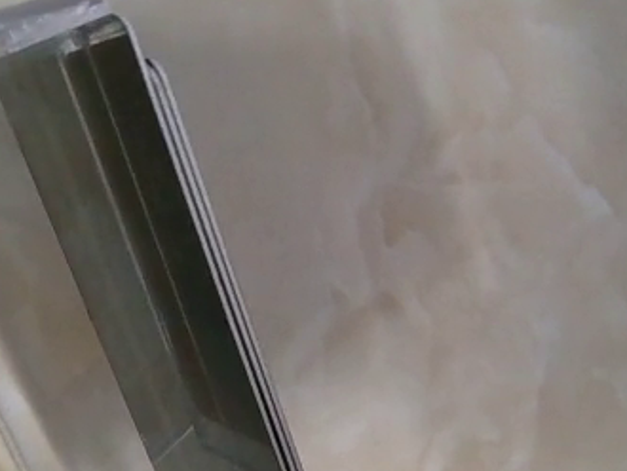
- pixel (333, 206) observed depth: 17.7 cm.
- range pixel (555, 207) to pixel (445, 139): 3.7 cm.
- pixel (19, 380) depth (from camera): 16.6 cm.
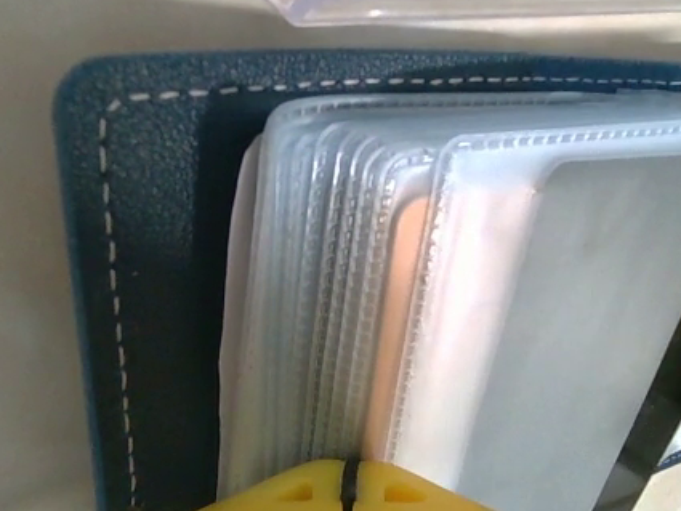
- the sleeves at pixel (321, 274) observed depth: 7.2 cm.
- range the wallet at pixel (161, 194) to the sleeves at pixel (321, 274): 2.0 cm.
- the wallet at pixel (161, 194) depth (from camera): 6.6 cm.
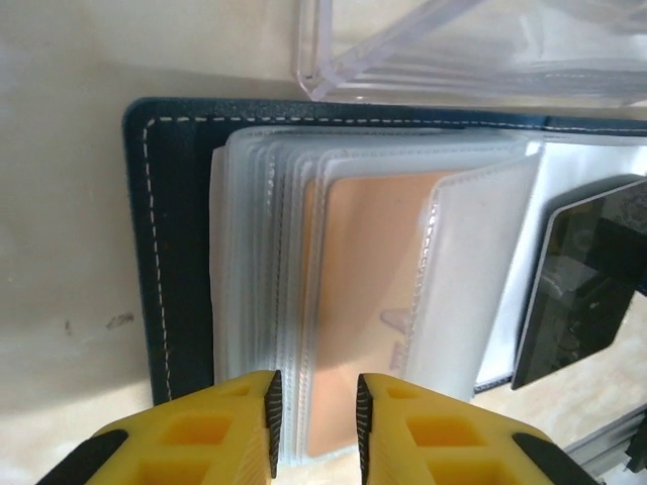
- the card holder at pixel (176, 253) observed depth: 8.2 cm.
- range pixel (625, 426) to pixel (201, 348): 30.9 cm.
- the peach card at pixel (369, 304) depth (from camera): 9.6 cm.
